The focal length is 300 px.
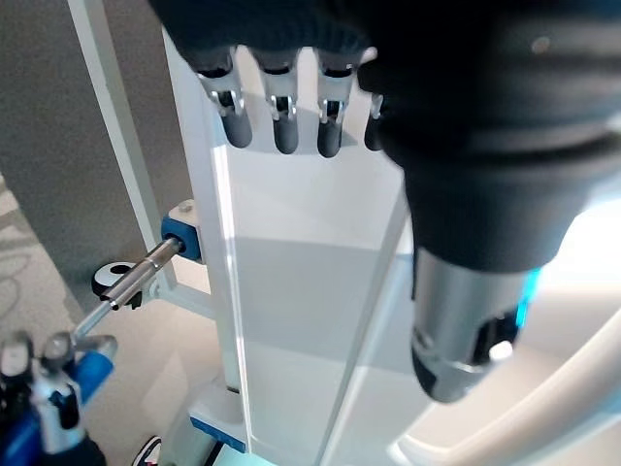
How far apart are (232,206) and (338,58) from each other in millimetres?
127

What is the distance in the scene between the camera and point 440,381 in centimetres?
8.5

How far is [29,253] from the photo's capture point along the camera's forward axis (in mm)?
502

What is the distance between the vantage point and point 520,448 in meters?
0.252

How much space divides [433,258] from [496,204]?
1.8 cm

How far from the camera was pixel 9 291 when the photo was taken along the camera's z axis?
0.492 m

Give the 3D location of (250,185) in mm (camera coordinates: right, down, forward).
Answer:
(-42, -42, 199)

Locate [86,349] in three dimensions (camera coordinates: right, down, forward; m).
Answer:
(-0.147, 0.065, 0.195)

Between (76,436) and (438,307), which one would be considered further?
(76,436)

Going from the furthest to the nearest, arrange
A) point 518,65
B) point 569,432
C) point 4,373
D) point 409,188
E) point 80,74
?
point 80,74, point 569,432, point 4,373, point 409,188, point 518,65

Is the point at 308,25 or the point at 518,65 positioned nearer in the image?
the point at 518,65

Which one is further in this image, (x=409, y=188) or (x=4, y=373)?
(x=4, y=373)

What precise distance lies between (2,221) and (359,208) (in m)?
0.579

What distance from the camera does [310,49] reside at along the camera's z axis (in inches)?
5.91

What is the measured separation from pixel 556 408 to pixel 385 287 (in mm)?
165

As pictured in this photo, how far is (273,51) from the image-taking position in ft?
0.246

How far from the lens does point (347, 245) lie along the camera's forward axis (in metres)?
0.195

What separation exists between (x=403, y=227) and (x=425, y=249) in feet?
0.361

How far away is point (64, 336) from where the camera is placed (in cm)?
18.7

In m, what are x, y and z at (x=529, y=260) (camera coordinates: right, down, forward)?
(0.041, 0.002, 0.057)

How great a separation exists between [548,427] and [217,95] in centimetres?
31.9

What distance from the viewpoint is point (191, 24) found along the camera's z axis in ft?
0.228

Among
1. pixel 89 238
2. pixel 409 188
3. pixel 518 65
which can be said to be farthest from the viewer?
pixel 89 238
